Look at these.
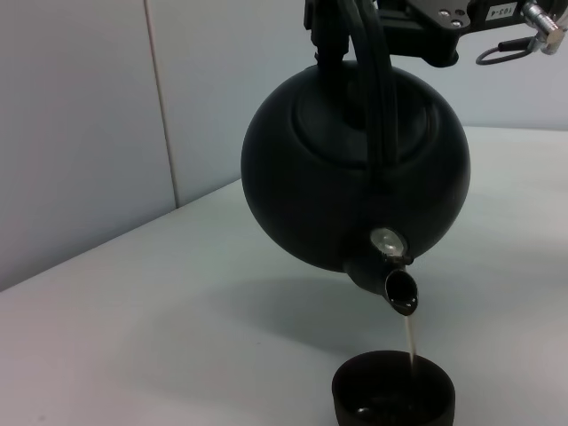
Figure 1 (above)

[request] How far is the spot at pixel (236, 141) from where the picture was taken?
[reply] 0.616 meters
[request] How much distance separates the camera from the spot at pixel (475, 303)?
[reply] 0.340 meters
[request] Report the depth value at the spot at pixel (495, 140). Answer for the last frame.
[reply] 0.687 meters
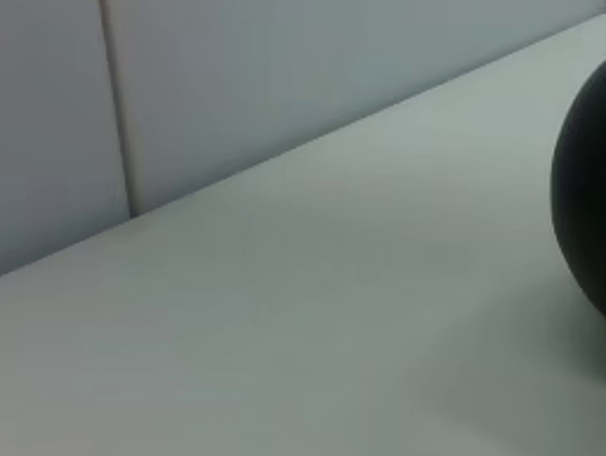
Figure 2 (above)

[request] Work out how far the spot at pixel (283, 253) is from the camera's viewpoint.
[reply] 0.521 meters
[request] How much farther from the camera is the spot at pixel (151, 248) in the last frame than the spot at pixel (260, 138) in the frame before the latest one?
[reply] 0.288 meters
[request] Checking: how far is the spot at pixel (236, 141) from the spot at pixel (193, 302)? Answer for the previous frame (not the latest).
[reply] 0.284 meters
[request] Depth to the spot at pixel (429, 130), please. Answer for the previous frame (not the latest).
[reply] 0.235 meters
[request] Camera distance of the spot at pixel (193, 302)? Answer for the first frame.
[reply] 0.372 meters
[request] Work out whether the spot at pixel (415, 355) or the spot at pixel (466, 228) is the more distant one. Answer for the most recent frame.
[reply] the spot at pixel (466, 228)
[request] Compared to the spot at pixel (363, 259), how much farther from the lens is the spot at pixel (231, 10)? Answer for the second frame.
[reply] 0.094 meters
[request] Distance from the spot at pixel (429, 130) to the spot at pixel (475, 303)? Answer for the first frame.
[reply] 0.150 meters
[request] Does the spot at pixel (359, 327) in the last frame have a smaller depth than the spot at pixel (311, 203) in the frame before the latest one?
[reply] no
